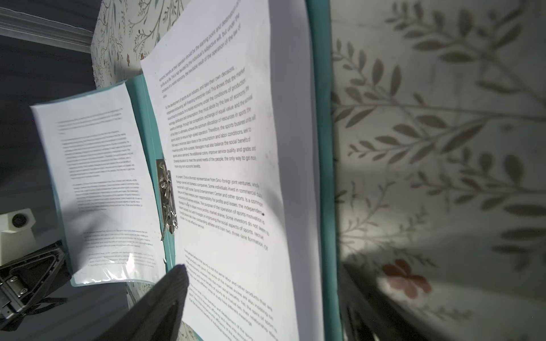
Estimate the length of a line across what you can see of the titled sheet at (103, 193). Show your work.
True span ≈ 25.6 cm
Endpoints: (80, 97), (124, 280)
Apparent span = √((124 - 80)² + (280 - 97)²) = 188 px
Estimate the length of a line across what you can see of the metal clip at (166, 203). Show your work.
True span ≈ 8.5 cm
Endpoints: (164, 162), (169, 231)
Apparent span = √((169 - 164)² + (231 - 162)²) = 69 px
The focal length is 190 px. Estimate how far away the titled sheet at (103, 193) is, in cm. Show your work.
Depth = focal length × true span / apparent span = 190 × 25.6 / 188 = 25.9 cm
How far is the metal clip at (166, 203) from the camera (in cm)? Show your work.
Depth = focal length × true span / apparent span = 190 × 8.5 / 69 = 23.4 cm
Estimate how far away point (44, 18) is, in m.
0.505
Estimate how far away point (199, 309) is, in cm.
21.6
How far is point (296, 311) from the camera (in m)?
0.112
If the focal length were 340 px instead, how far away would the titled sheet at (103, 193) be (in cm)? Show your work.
Depth = focal length × true span / apparent span = 340 × 25.6 / 188 = 46.3 cm
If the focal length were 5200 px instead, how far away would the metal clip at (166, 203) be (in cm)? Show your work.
Depth = focal length × true span / apparent span = 5200 × 8.5 / 69 = 640.6 cm
